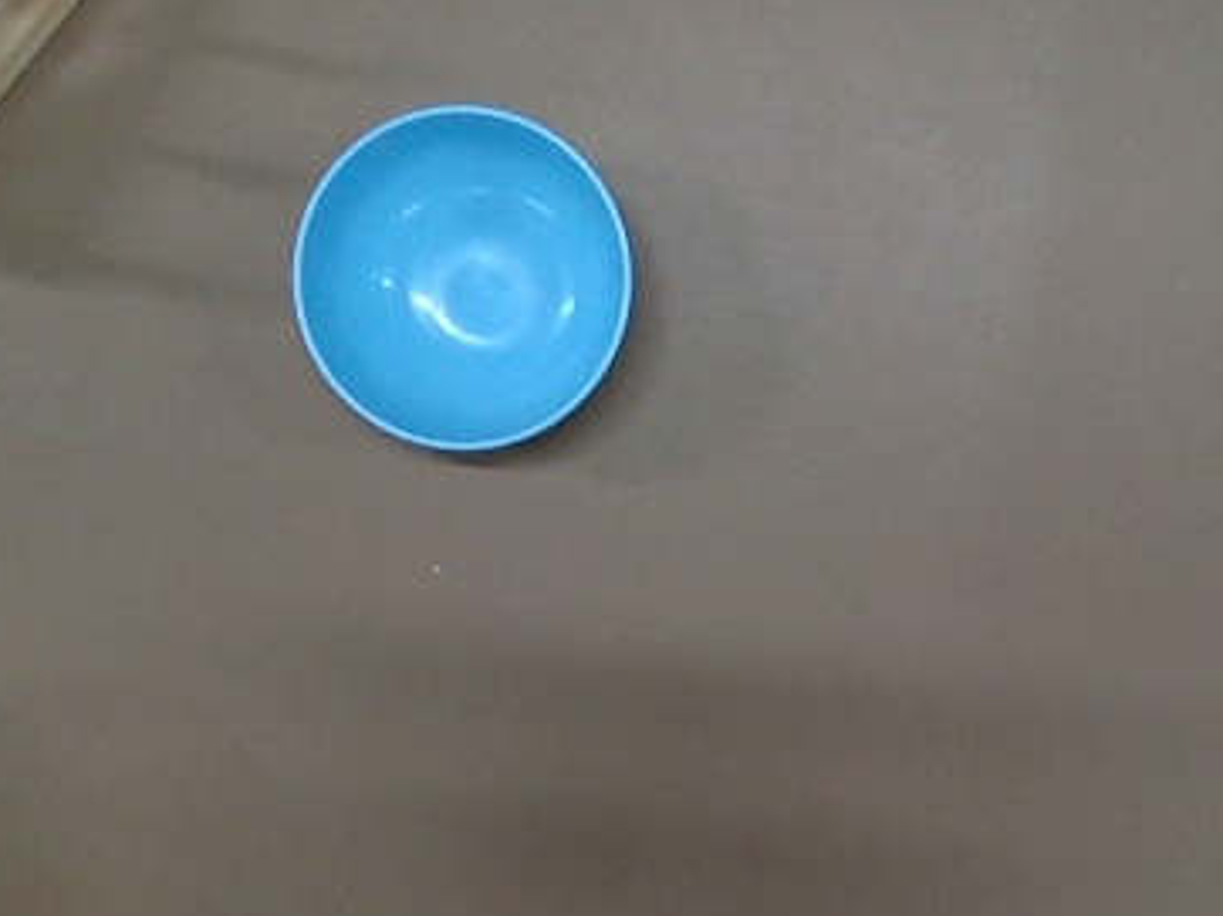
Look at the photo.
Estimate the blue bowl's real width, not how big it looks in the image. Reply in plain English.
13.4 cm wide.
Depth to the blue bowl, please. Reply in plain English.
The depth is 55.5 cm.
